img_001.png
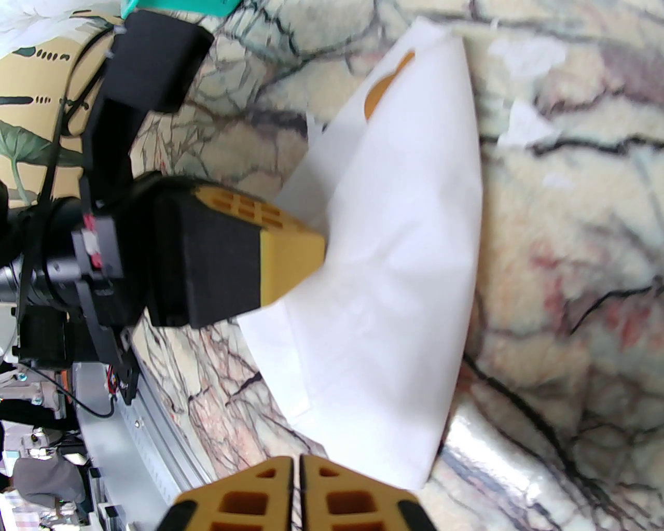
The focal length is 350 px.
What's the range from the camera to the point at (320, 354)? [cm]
16.7 cm

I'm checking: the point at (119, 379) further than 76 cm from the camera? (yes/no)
No

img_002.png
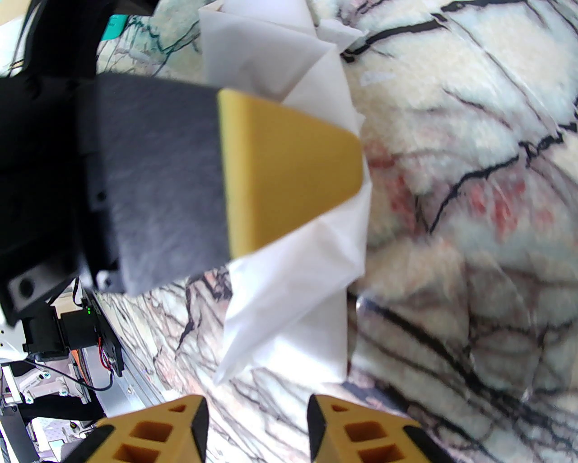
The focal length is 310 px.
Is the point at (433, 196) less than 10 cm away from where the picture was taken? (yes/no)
Yes

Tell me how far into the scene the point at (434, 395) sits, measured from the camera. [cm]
8.0 cm

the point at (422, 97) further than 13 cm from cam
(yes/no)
No

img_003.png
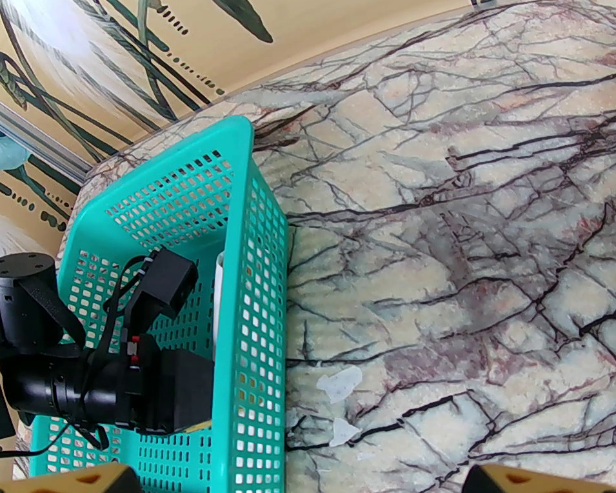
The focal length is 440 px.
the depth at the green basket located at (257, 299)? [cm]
29.7 cm

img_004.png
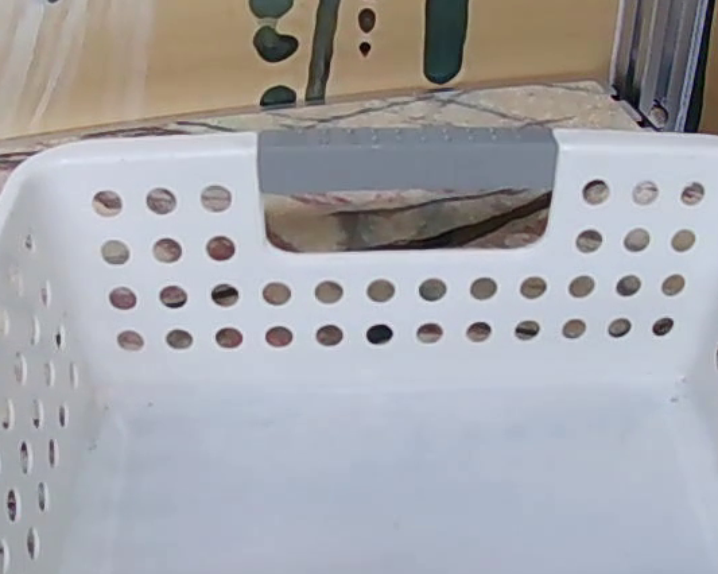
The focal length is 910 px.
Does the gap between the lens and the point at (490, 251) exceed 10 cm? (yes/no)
Yes

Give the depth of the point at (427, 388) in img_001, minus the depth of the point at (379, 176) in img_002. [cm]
3.0 cm

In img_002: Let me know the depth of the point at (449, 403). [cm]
7.5 cm

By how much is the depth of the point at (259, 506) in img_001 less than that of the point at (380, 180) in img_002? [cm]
2.8 cm

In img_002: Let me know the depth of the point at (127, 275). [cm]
6.9 cm

